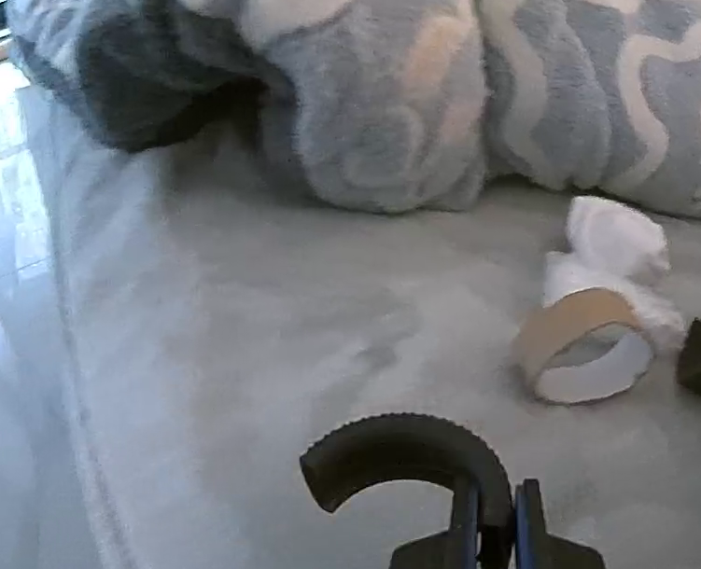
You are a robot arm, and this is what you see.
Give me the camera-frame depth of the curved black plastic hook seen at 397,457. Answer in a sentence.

From the lens, the curved black plastic hook seen at 397,457 is about 12.5 cm away.

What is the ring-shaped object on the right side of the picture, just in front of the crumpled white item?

It looks like a roll of tape with a tan outside and a white inside.

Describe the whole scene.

A pale grey padded surface, probably a bed, has a bunched-up patterned blanket along the back and a few small items on the right, including a tan ring and a crumpled white item. In the foreground, a dark gripper holds a curved black object. A shiny, light-coloured floor shows along the left edge.

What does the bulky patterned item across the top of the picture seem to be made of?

It seems to be made of soft, fluffy fabric, like plush fleece.

